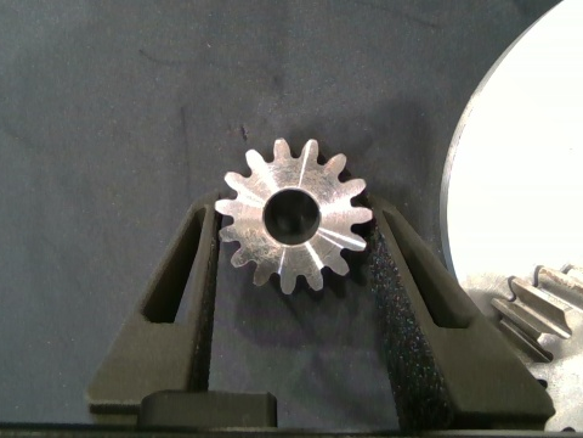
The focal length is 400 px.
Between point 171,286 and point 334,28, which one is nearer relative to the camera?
point 171,286

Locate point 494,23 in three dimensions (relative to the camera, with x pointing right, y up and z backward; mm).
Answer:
(59, 57, -120)

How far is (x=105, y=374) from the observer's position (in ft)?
0.213

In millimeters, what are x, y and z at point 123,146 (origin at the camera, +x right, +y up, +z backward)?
(-57, 24, -128)

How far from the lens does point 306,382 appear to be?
5.47 inches

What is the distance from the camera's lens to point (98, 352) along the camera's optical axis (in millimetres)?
139

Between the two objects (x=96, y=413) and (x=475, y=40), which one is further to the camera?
(x=475, y=40)

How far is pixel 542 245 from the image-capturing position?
0.123 metres

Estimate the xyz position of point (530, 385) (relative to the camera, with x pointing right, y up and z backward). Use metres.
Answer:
(0.040, -0.028, -0.070)

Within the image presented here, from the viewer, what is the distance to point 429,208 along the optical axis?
12.8 centimetres

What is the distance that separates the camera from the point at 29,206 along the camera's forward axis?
132 millimetres

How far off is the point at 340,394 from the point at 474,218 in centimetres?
7.4

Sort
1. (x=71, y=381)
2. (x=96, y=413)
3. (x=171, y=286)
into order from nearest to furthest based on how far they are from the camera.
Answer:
(x=96, y=413), (x=171, y=286), (x=71, y=381)

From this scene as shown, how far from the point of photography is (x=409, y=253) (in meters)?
0.103

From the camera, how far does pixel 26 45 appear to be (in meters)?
0.125

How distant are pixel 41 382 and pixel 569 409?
17.5cm

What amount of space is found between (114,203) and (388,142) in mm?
93

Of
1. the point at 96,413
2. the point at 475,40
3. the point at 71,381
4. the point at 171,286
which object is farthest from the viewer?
the point at 71,381

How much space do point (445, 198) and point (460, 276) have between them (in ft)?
0.080

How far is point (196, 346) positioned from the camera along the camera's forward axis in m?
0.071

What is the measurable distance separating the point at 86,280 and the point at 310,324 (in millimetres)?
81

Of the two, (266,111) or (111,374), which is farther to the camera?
(266,111)

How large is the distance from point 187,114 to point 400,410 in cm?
10.3
